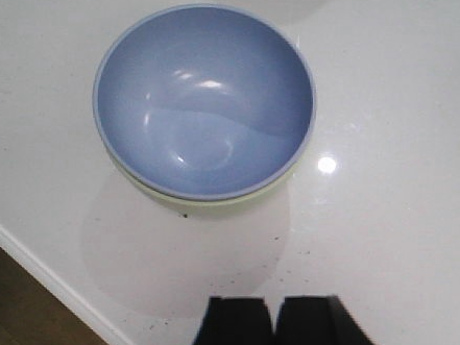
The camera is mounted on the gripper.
<question>Camera distance of the blue bowl? Report lengths in mm. No need to be exact. Answer in JSON.</question>
<answer>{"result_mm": 371}</answer>
<question>I'm about to grab the blue bowl. How wide is it? Report lengths in mm. No need to be exact. Answer in JSON.</question>
<answer>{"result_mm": 134}</answer>
